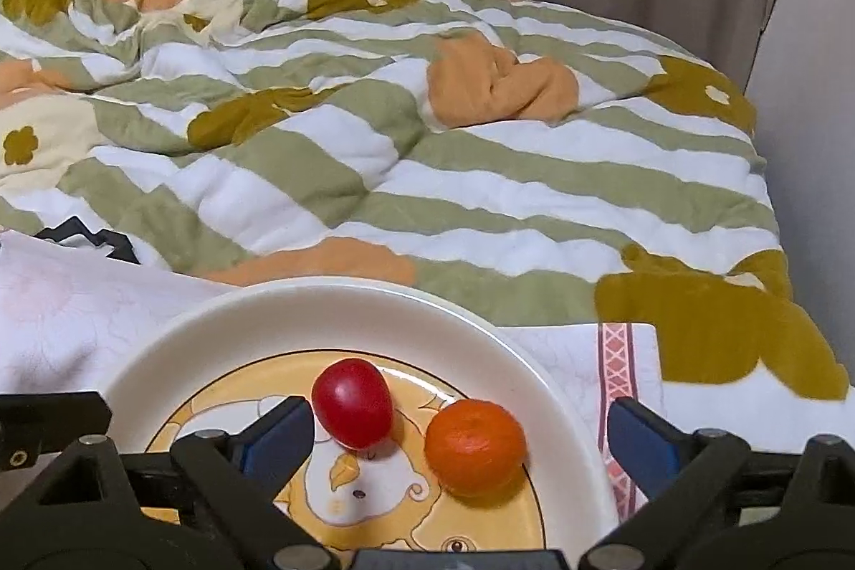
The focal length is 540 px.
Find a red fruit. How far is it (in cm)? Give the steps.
Position in the image: (353, 404)
Endpoints: (338, 360), (368, 451)
Apparent span = sqrt((368 - 338)^2 + (451 - 360)^2) = 96 px
Real span ≈ 3.6 cm
Distance = focal length * real span / apparent span = 540 * 3.6 / 96 = 20.2 cm
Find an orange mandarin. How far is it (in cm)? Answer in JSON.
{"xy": [475, 447], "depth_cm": 17.7}
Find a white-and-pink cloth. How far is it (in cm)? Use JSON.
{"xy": [20, 310], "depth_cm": 22.9}
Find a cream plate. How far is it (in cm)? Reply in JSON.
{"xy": [531, 391], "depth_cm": 19.7}
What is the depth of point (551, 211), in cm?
58.0
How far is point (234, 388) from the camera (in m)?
0.21
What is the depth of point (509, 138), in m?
0.68
